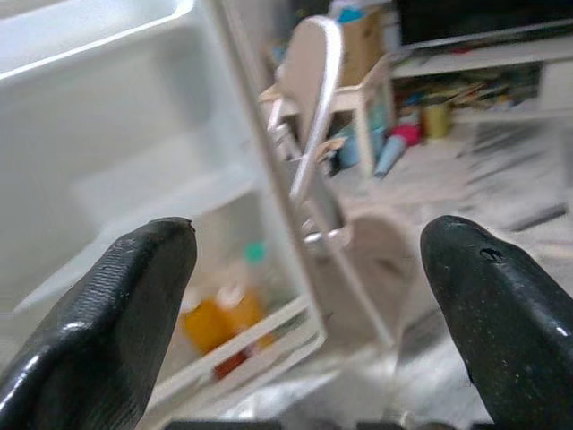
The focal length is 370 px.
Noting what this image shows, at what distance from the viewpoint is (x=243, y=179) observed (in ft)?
1.584

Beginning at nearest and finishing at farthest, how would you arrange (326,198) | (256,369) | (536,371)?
(536,371) → (256,369) → (326,198)

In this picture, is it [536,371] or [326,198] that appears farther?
[326,198]

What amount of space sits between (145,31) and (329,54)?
320 millimetres

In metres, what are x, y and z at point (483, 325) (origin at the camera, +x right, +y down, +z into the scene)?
(0.040, 0.023, 0.075)

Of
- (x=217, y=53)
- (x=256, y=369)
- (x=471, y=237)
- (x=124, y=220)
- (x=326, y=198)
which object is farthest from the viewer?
(x=326, y=198)

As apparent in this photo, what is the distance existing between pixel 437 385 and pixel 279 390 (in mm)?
368

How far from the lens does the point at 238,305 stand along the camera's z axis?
56.3 centimetres

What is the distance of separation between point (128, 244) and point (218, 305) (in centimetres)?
51.2

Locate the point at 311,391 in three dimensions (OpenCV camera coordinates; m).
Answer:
(0.053, 0.426, 0.872)

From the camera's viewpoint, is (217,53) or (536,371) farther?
(217,53)

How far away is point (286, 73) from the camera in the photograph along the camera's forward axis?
0.871 meters

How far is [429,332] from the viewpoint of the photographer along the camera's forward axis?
36.16 inches

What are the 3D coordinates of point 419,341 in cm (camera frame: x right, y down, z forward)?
(32.5, 31.7, 90.5)

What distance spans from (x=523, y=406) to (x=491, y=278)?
2.3cm

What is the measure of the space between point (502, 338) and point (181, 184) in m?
0.459

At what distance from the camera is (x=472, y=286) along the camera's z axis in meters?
0.078

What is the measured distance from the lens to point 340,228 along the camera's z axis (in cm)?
73.3

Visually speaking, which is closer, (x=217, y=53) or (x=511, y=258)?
(x=511, y=258)

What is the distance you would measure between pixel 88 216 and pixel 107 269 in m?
0.445

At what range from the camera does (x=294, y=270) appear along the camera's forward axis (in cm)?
55.6

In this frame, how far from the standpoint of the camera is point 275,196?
0.477 metres

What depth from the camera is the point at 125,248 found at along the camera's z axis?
0.073 meters
